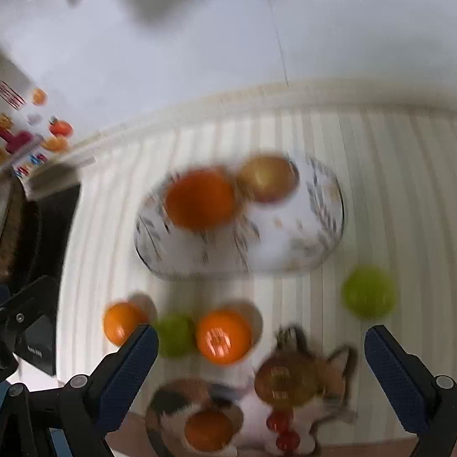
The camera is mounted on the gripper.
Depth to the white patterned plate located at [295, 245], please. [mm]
It's roughly 302 millimetres from the lens.
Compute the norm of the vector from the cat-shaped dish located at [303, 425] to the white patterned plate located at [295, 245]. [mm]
I get 217 millimetres.
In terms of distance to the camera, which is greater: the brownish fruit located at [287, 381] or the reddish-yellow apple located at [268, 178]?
It's the reddish-yellow apple.
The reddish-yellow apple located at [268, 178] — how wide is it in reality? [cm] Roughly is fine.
Maybe 7 centimetres.
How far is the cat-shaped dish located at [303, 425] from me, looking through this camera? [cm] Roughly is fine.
It's 25 centimetres away.
